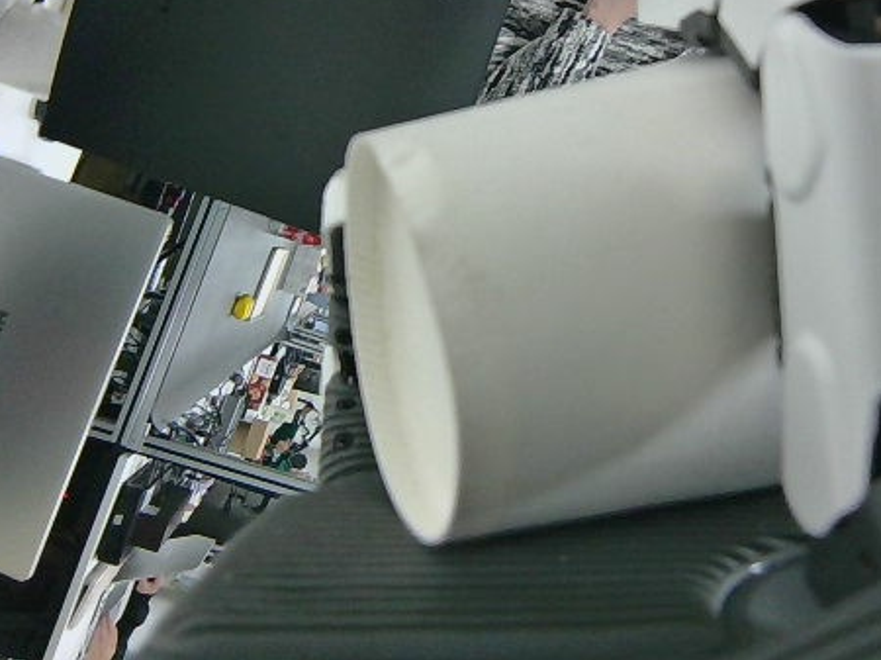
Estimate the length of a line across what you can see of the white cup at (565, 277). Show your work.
True size ≈ 4.8 cm
Edge pixels: (534, 95), (606, 512)
Size in pixels = √((606 - 534)² + (512 - 95)²) = 423 px
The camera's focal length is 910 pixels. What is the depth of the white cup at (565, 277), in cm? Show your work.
Depth = focal length × true size / size in pixels = 910 × 4.8 / 423 = 10.3 cm
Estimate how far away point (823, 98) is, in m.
0.082
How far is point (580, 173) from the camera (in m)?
0.098
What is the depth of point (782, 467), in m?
0.097
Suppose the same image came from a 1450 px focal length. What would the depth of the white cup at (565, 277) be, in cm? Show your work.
Depth = focal length × true size / size in pixels = 1450 × 4.8 / 423 = 16.5 cm
